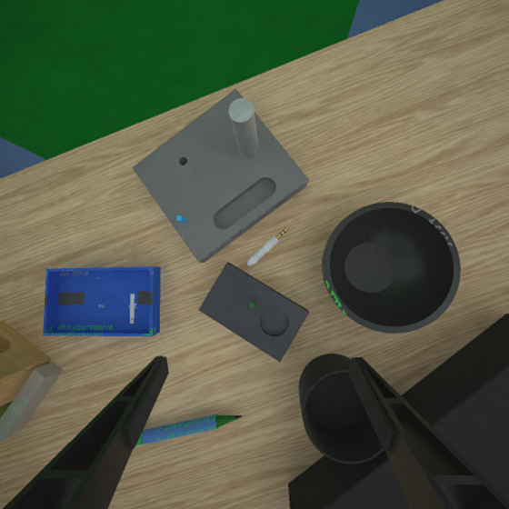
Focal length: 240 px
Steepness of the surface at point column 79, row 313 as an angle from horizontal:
0°
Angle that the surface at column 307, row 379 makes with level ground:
88°
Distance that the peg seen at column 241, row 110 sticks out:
5.0 centimeters
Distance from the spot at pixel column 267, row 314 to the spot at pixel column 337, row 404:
9.5 centimeters
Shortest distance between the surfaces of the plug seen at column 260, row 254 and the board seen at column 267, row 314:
0.6 centimeters
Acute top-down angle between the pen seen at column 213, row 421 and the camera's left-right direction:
14°
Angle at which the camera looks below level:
84°
